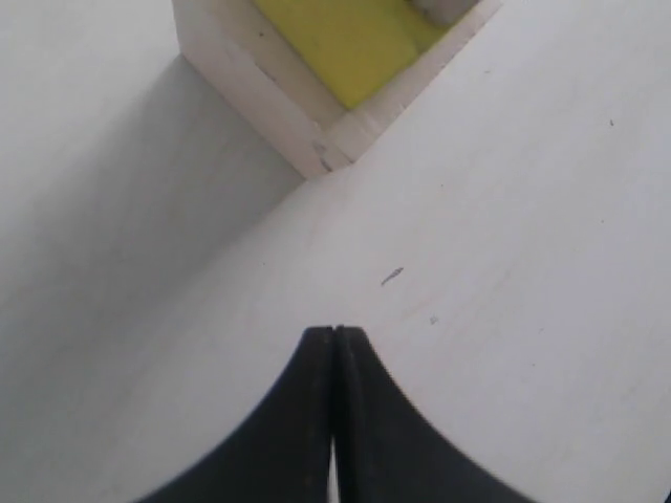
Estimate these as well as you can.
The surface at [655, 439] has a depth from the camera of 29.8 cm.
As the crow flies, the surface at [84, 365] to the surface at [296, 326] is 9.2 cm.
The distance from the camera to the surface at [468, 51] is 26.4 cm.
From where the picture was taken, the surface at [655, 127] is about 29.3 cm away.
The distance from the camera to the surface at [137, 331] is 22.6 cm.
